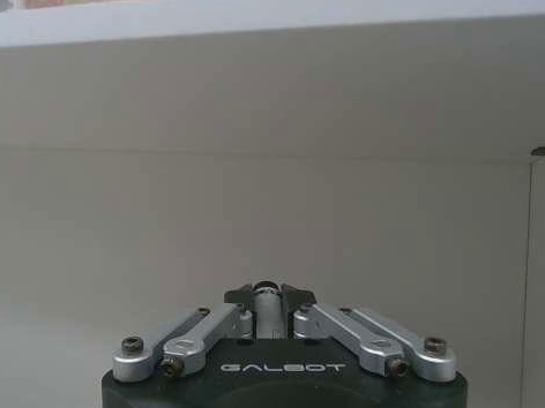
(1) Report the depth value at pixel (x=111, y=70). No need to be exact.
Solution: 0.22 metres
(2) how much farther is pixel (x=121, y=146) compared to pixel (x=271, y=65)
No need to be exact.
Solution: 0.23 metres
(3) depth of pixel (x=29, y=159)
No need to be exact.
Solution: 0.49 metres
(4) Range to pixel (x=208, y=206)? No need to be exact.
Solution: 0.42 metres
